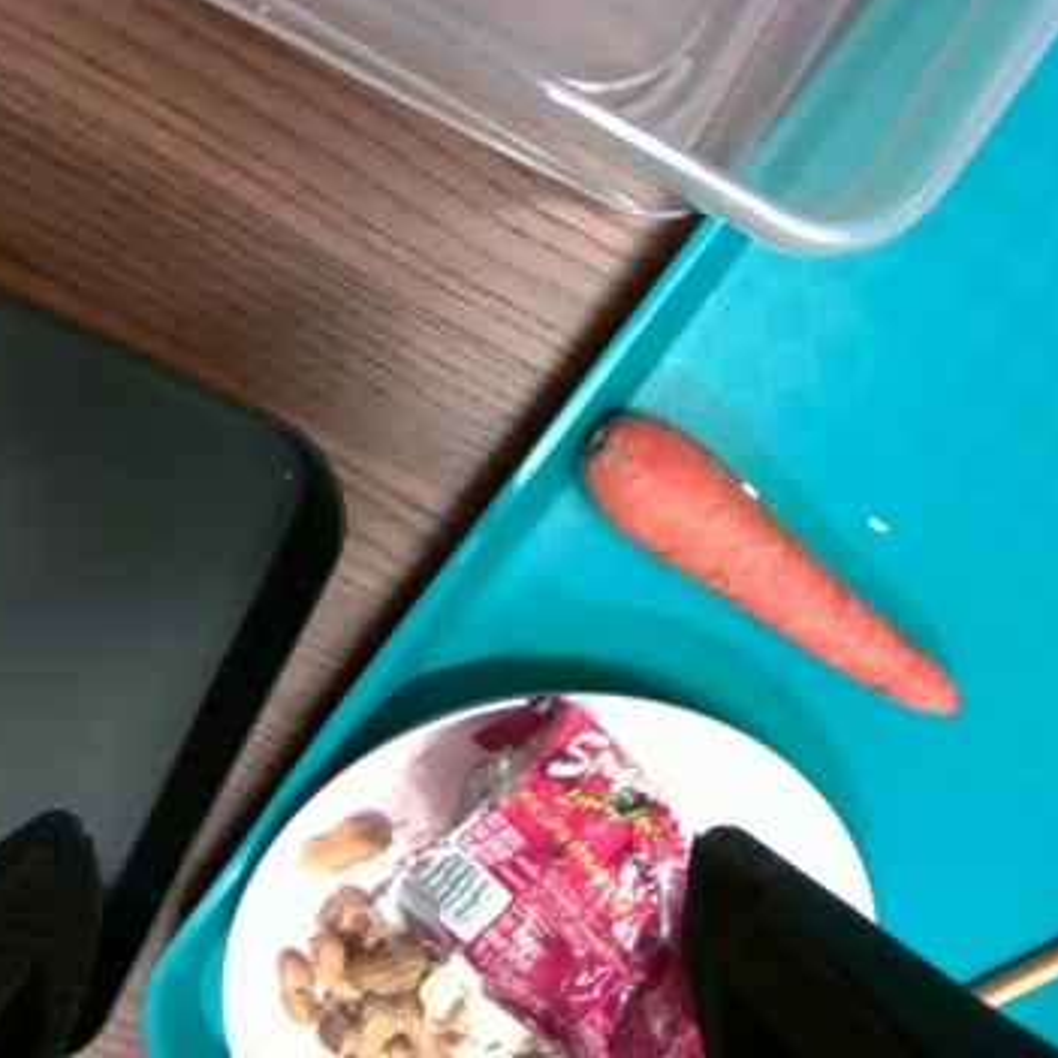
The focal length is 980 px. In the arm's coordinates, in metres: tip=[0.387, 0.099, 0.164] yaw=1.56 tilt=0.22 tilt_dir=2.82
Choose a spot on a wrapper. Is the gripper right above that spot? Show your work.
Wrapper: pixel (544, 875)
Spot straight below the gripper: (348, 494)
Gap right in the picture ≈ 0.053 m
Gap up in the picture ≈ -0.102 m
Picture right, in the arm's axes = (cos(yaw), sin(yaw)) = (cos(1.56), sin(1.56)) = (0.011, 1.000)
Picture up, in the arm's axes = (-sin(yaw), cos(yaw)) = (-1.000, 0.011)
Move = gap right × picture right + gap up × picture up = 0.053 × (0.011, 1.000) + (-0.102) × (-1.000, 0.011) = (0.103, 0.052) m
Target = tip + move = (0.387, 0.099) + (0.103, 0.052) = (0.490, 0.151) m
Length of the move = √(0.103² + 0.052²) = 0.115 m
Lined up (within 0.02 m)? 0.115 ≥ 0.02, so no
